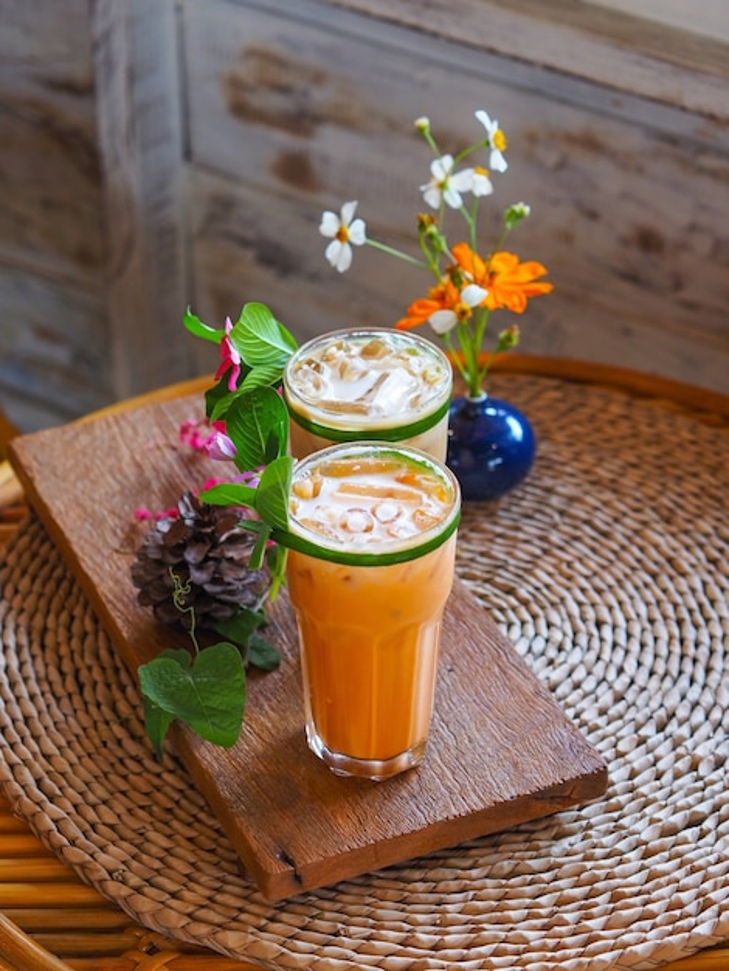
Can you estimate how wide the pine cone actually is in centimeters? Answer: About 7 centimeters.
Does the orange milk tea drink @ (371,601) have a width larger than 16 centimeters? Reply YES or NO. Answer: NO.
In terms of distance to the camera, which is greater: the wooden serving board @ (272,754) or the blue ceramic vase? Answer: The blue ceramic vase is the farther one.
